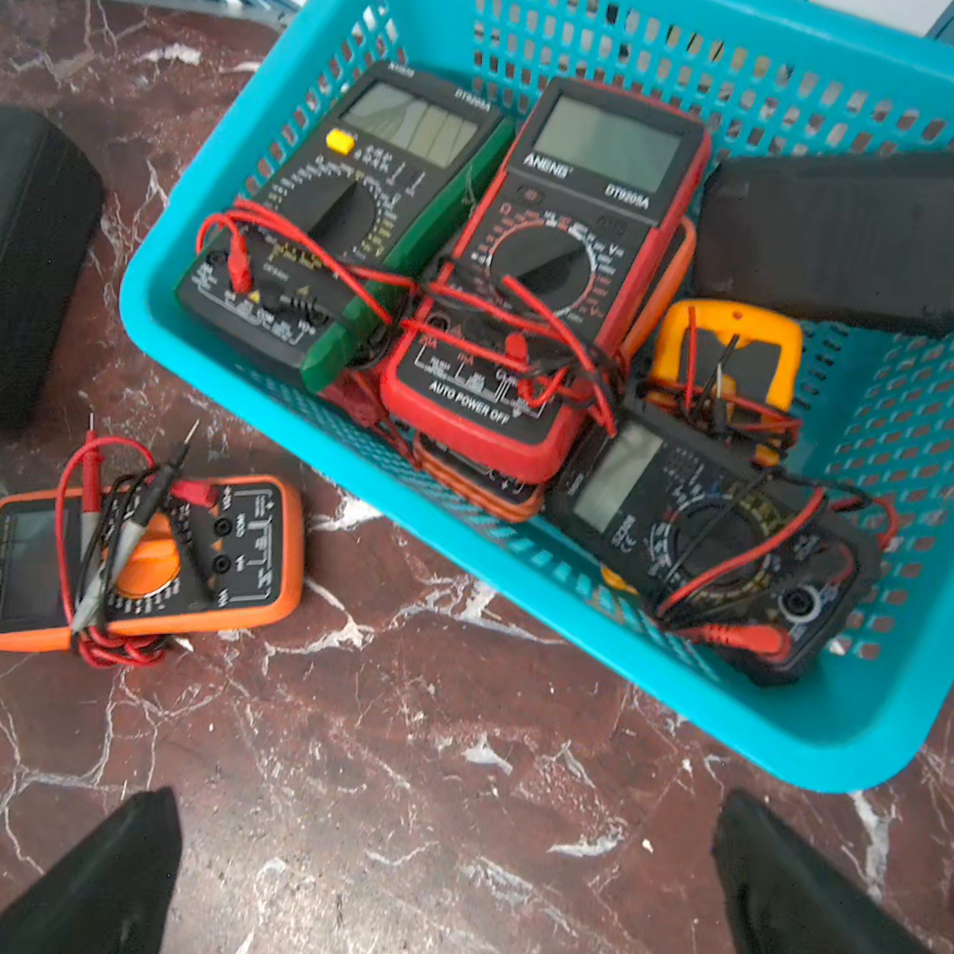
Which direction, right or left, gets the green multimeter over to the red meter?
Right

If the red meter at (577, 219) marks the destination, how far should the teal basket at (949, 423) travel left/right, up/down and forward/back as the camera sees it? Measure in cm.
Left 13.9 cm; up 9.1 cm; forward 3.5 cm

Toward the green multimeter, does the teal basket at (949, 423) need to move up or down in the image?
Up

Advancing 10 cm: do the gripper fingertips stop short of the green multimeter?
Yes

